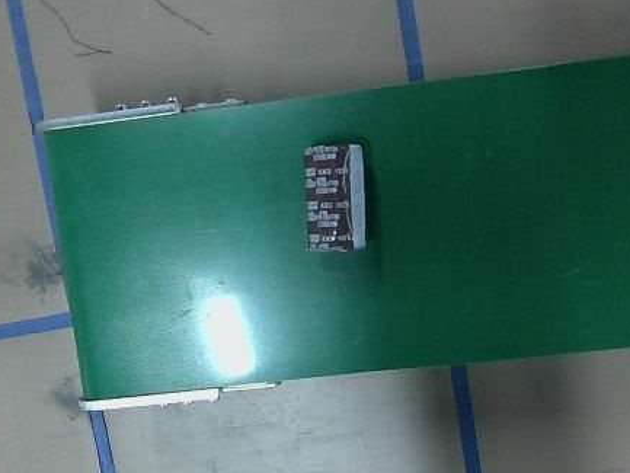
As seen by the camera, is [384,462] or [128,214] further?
[384,462]

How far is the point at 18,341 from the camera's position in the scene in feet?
1.482

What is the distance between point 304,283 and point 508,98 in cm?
14.7

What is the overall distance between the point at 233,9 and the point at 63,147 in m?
0.140

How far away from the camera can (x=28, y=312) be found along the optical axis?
450mm

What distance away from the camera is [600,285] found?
0.361m

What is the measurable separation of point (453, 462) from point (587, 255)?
6.51 inches

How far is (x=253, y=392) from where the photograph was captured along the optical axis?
0.441 metres

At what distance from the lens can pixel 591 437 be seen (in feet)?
1.400

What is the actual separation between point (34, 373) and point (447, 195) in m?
0.299

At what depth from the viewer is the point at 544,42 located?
41.8 centimetres

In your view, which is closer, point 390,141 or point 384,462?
point 390,141

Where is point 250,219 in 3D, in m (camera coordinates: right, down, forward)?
(-0.035, -0.009, 0.371)

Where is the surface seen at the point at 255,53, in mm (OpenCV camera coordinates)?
(-38, -115, 431)

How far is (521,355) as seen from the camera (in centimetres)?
36.4

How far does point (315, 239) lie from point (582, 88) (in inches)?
6.37

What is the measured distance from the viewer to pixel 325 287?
1.214 ft

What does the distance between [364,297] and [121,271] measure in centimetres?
13.6

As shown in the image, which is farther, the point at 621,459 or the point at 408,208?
the point at 621,459

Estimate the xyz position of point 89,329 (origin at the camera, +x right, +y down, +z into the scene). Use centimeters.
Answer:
(-12.7, 5.3, 37.8)

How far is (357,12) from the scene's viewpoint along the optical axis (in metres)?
0.426
